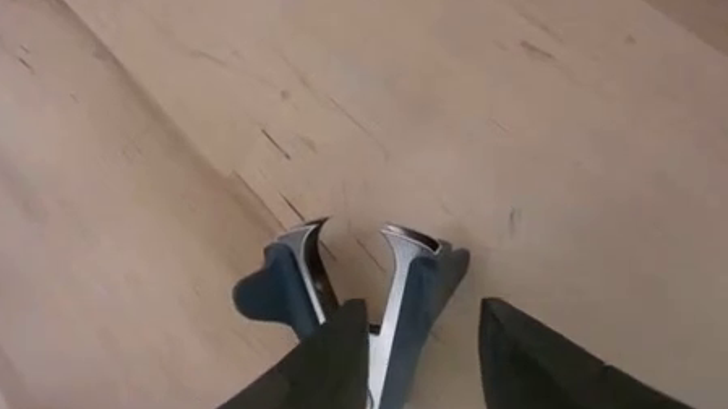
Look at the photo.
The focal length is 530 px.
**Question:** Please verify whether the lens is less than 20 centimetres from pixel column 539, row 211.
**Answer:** yes

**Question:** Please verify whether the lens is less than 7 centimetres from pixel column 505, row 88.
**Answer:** no

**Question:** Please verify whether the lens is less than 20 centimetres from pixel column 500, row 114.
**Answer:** yes

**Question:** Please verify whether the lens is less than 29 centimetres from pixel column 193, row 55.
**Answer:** yes

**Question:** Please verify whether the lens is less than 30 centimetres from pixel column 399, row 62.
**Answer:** yes

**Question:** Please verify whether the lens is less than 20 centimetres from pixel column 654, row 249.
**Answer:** yes

